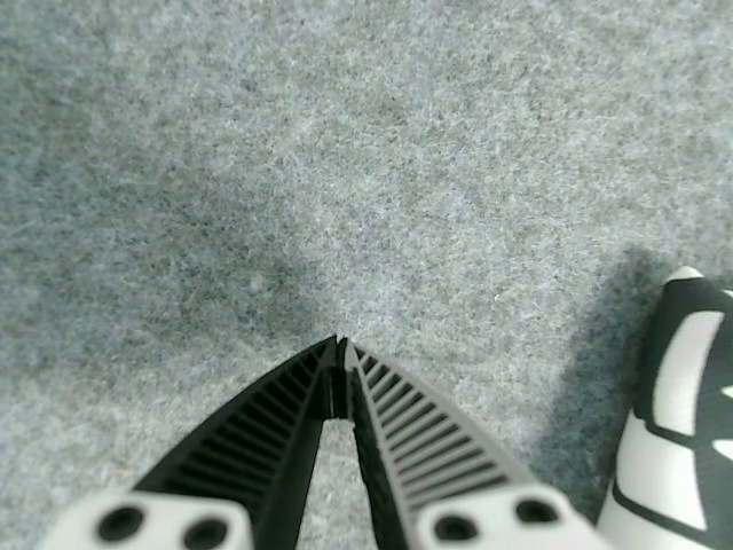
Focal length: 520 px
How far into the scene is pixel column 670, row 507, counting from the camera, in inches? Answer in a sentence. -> The range from the camera to pixel column 670, row 507 is 4.4 in.
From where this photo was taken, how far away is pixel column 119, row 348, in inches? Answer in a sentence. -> The distance from the camera to pixel column 119, row 348 is 5.0 in.
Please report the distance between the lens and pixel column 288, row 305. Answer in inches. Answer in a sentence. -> The distance from the camera to pixel column 288, row 305 is 5.0 in.
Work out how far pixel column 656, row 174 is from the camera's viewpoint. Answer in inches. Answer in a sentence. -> Pixel column 656, row 174 has a depth from the camera of 5.3 in.
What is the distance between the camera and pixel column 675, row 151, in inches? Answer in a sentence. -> Relative to the camera, pixel column 675, row 151 sits at a depth of 5.3 in.
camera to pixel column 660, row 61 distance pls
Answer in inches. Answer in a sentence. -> The camera is separated from pixel column 660, row 61 by 5.2 in.
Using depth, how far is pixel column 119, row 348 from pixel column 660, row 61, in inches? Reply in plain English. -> Straight-line distance, pixel column 119, row 348 to pixel column 660, row 61: 6.0 in.
